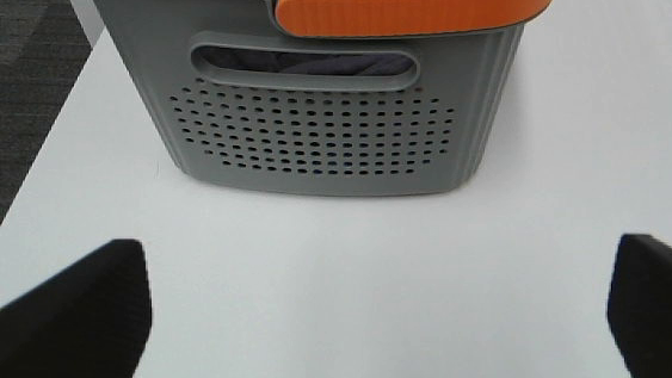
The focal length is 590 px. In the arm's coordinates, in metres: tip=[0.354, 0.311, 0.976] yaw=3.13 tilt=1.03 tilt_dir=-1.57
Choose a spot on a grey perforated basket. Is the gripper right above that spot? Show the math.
Grey perforated basket: pixel (322, 121)
Where the gripper would land: below the picture
Gap right in the picture ≈ -0.032 m
Gap up in the picture ≈ 0.167 m
Picture right, in the arm's axes = (cos(yaw), sin(yaw)) = (cos(3.13), sin(3.13)) = (-1.000, 0.012)
Picture up, in the arm's axes = (-sin(yaw), cos(yaw)) = (-0.012, -1.000)
Move = gap right × picture right + gap up × picture up = -0.032 × (-1.000, 0.012) + 0.167 × (-0.012, -1.000) = (0.030, -0.167) m
Goal = tip + move = (0.354, 0.311) + (0.030, -0.167) = (0.384, 0.144) m
Distance to move = √(0.030² + (-0.167)²) = 0.170 m
Lined up (within 0.02 m)? 0.170 ≥ 0.02, so no
